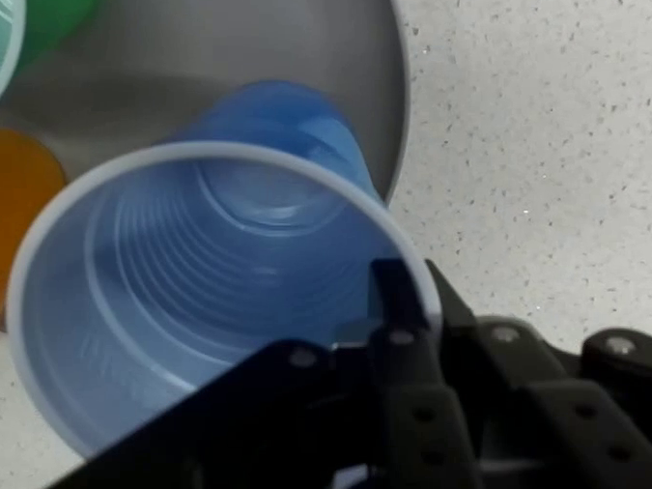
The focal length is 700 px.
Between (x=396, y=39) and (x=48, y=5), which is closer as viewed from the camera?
(x=48, y=5)

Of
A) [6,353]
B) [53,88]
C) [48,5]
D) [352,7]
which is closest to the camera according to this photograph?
[48,5]

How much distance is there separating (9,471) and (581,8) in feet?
1.291

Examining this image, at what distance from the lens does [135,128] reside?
31.2cm

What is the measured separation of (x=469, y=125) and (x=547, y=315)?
10.5 centimetres

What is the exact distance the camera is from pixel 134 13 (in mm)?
290

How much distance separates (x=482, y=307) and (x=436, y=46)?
0.129m

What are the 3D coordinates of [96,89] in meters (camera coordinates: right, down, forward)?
(-0.102, -0.069, 0.305)

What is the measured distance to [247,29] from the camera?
0.291m

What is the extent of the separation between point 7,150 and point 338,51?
0.481 feet

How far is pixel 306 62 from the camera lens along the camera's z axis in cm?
29.6

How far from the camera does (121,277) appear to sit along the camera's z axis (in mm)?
188

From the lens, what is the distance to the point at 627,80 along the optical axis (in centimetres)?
29.8

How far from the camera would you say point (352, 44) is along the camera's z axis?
0.291m

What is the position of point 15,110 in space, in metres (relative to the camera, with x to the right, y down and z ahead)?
(-0.141, -0.061, 0.310)

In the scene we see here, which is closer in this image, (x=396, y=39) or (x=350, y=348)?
(x=350, y=348)

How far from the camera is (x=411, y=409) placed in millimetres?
96
